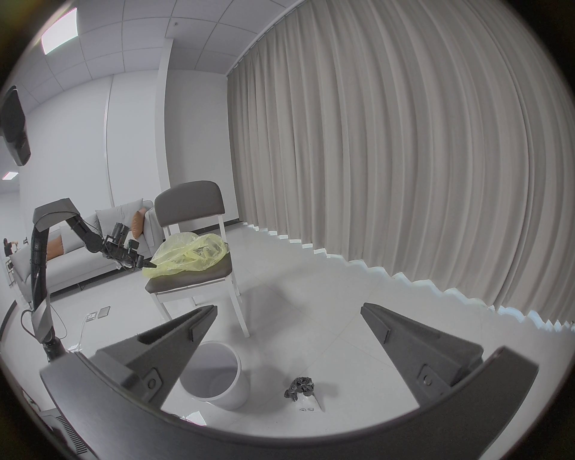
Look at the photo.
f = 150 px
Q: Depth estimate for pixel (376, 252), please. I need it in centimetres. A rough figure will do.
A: It's 110 cm away.
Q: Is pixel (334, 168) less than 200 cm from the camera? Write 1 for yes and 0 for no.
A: 1
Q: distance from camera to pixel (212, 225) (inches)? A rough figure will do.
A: About 103 in from the camera.
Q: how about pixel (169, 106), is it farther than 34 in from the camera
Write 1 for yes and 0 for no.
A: 1
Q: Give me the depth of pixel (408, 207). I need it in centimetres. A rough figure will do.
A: Close to 84 cm.
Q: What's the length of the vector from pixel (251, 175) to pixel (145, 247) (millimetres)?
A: Estimated: 1674 mm.
